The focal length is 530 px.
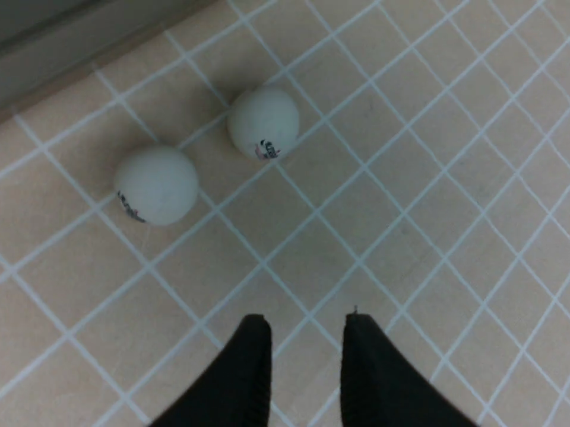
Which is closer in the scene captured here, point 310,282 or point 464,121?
point 310,282

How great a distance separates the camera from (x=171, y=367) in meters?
0.267

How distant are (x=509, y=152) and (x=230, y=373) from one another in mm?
357

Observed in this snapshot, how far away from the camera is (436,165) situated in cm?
36.4

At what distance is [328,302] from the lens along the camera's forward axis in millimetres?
307

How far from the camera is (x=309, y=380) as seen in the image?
0.290 m

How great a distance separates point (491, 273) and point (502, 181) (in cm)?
7.1

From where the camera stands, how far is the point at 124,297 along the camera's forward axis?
0.883 feet

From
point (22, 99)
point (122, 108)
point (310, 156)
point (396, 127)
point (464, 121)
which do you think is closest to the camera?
point (22, 99)

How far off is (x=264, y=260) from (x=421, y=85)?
17.7 centimetres

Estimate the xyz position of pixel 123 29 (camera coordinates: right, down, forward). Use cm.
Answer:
(-6.2, -7.1, 20.8)

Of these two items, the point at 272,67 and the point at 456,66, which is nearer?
the point at 272,67

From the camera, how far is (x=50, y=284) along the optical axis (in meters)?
0.259

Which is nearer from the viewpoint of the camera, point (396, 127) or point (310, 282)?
point (310, 282)

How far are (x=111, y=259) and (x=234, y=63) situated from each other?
5.50 inches

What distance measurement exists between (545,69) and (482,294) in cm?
20.6

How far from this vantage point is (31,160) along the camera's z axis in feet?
0.891

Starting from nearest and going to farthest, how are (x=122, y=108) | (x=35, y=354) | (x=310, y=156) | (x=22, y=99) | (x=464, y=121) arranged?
1. (x=22, y=99)
2. (x=35, y=354)
3. (x=122, y=108)
4. (x=310, y=156)
5. (x=464, y=121)

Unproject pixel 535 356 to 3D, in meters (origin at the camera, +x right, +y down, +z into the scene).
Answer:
(0.164, 0.094, 0.348)

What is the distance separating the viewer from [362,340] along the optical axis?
0.100m

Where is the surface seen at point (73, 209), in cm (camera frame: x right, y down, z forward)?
(-10.6, -0.2, 27.2)

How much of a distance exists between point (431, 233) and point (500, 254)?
56 millimetres

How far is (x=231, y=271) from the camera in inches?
11.49
